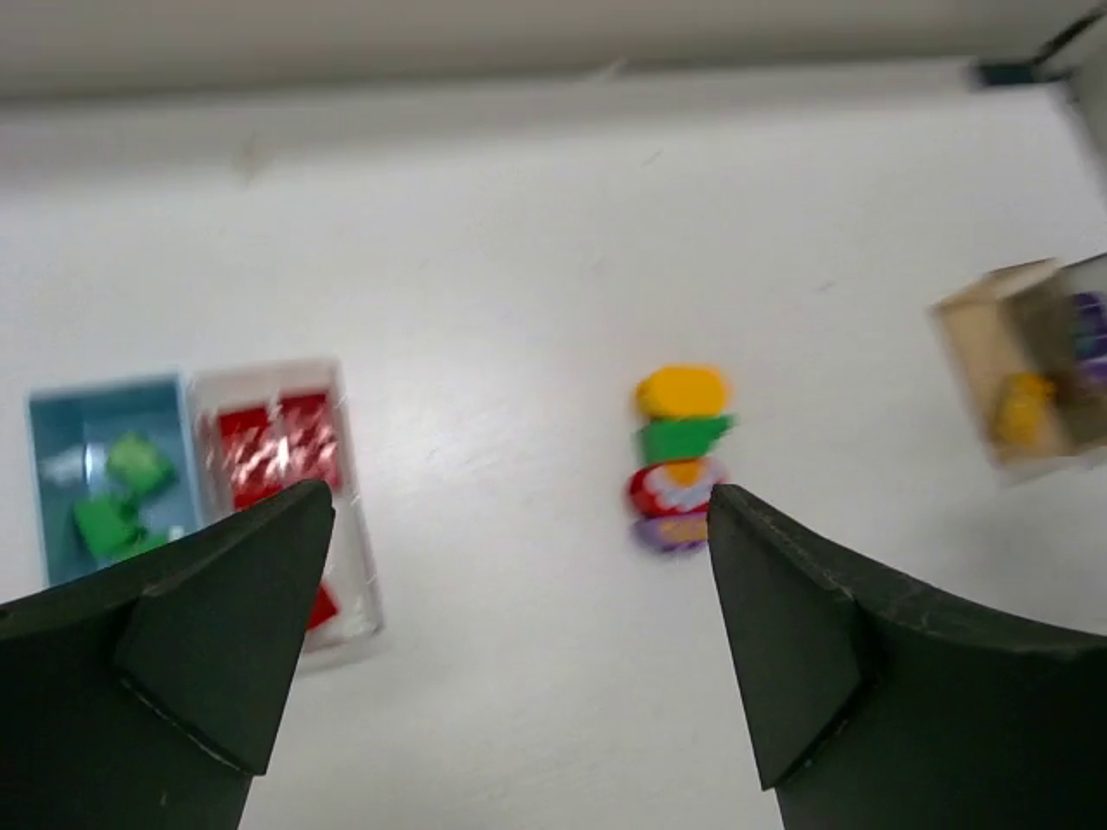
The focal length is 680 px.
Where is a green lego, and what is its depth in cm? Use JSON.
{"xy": [685, 440], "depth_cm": 48.1}
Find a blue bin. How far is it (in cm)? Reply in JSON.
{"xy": [75, 422], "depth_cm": 38.6}
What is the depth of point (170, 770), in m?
0.087
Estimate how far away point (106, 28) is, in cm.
42.2
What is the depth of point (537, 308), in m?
0.509
